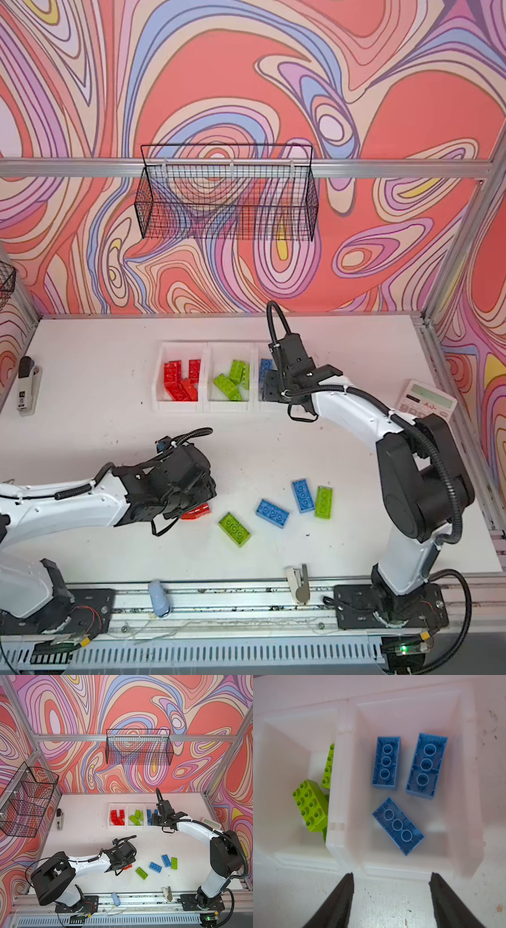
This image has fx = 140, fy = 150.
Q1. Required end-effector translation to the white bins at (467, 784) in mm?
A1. Roughly 63 mm to the right, 47 mm up and 44 mm forward.

